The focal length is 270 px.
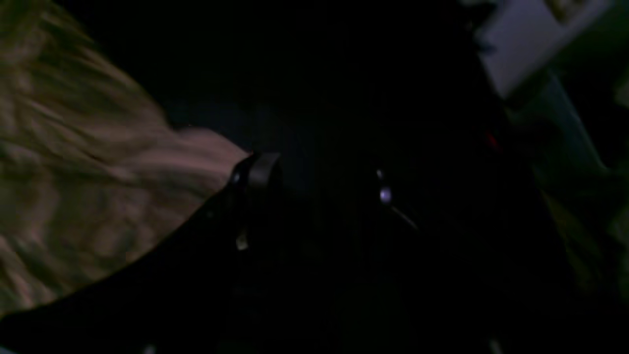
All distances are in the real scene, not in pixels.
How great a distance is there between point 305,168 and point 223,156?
0.291 ft

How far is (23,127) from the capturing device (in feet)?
0.793

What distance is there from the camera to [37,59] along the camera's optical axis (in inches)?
10.42

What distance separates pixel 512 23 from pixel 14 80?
1749 mm

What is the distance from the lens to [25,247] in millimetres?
210

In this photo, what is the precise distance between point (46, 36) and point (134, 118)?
12.7cm

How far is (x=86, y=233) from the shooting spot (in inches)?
8.84

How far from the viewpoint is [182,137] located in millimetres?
278

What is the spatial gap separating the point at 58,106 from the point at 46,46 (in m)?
0.072

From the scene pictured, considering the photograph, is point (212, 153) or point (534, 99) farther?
point (534, 99)

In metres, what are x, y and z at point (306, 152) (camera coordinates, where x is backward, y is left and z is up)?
(-0.314, 0.010, 0.029)

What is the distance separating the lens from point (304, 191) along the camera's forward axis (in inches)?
11.63

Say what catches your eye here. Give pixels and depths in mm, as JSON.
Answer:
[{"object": "t-shirt", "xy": [74, 187], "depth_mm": 235}]

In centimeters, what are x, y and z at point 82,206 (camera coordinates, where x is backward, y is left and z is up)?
(-23.1, 20.2, -2.5)

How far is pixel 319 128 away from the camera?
0.331m

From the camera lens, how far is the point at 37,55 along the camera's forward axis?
0.871ft

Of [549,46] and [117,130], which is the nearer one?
[117,130]

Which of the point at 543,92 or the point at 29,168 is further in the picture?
the point at 543,92
